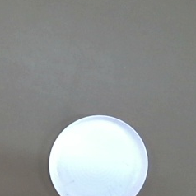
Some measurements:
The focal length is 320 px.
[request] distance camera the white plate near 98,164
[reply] 603 mm.
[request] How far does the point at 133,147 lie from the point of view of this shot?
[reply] 608 mm.
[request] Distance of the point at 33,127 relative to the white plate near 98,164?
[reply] 142 mm.
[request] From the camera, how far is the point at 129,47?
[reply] 622 mm.
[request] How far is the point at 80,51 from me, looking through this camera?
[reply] 608 mm.
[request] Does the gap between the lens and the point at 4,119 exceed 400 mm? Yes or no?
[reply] Yes.
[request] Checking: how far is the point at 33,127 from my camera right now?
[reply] 593 mm.
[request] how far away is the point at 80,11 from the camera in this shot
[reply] 610 mm.
